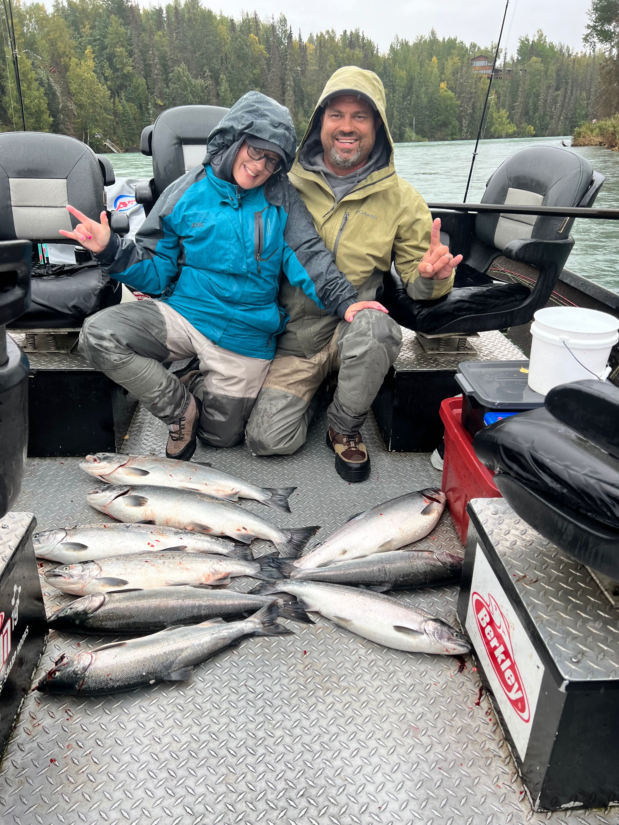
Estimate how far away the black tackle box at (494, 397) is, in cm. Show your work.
Opposite edges: (465, 428), (543, 395)
Physical span ≈ 32.6 cm
Apparent span = √((543 − 465)² + (428 − 395)²) = 85 px
Focal length ≈ 550 px
Distance from the camera = focal length × physical span ÷ apparent span = 550 × 32.6 ÷ 85 = 210.9 cm
